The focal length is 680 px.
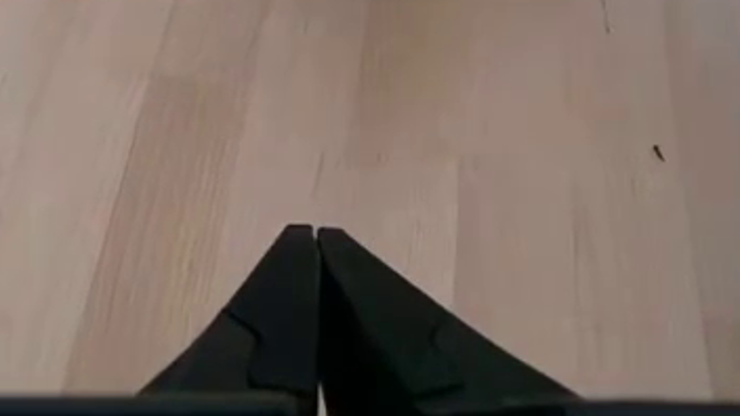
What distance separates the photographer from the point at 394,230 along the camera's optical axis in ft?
0.939

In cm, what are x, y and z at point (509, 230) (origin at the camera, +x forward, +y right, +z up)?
(29.2, 5.5, -0.8)

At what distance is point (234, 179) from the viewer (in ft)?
0.940

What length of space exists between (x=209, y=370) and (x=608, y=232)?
25.9 cm

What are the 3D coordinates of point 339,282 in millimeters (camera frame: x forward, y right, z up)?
(86, -4, -9)

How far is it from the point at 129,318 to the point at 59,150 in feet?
0.273

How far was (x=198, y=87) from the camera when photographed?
0.302 meters

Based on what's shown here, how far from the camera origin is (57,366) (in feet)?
0.812

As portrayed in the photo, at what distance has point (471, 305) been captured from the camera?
0.913ft

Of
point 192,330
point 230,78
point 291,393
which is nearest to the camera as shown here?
point 291,393

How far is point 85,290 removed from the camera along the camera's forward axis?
0.853ft

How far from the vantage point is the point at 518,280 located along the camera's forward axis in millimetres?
284

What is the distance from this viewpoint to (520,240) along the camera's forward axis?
291mm

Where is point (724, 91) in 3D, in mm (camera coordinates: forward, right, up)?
(332, 157, 54)

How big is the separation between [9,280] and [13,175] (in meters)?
0.047

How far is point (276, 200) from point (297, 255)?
0.633 feet

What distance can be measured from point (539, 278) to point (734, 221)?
0.087 meters

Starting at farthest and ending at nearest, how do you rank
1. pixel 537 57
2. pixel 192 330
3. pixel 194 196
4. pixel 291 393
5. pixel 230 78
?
pixel 537 57 > pixel 230 78 > pixel 194 196 > pixel 192 330 > pixel 291 393

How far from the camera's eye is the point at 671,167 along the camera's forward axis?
31.3cm

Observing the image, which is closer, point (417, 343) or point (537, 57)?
point (417, 343)

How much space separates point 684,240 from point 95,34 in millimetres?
272

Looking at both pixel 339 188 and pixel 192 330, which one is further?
pixel 339 188

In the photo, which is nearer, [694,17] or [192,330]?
[192,330]
